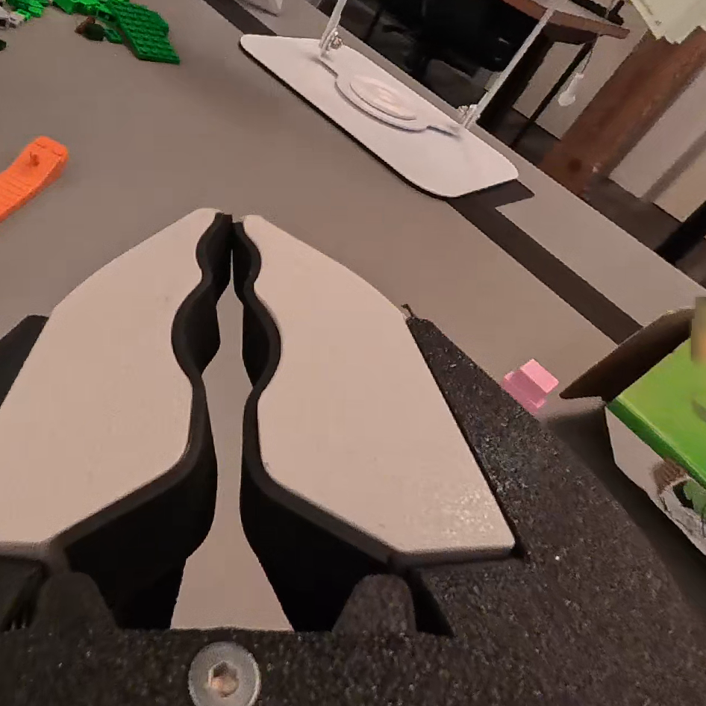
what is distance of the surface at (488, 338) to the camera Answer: 12.9 inches
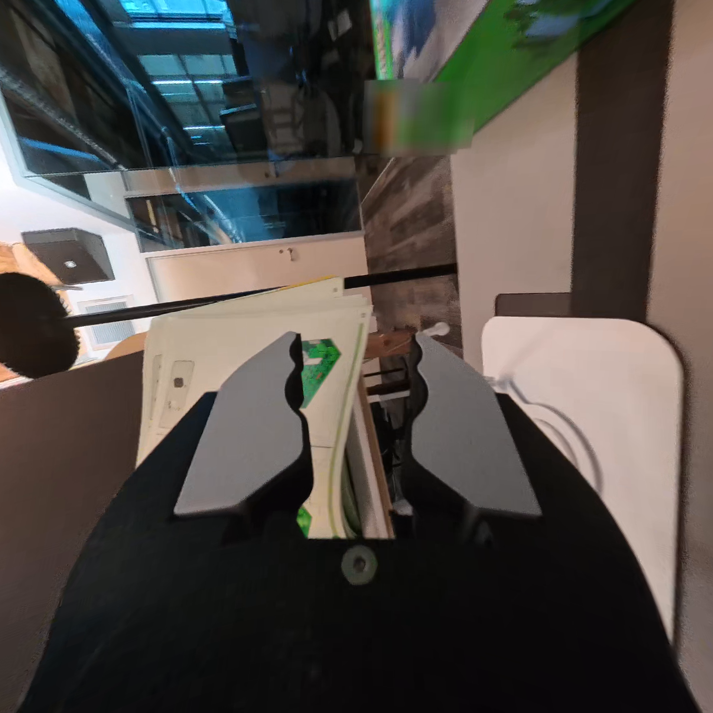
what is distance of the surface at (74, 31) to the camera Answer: 127.5 inches
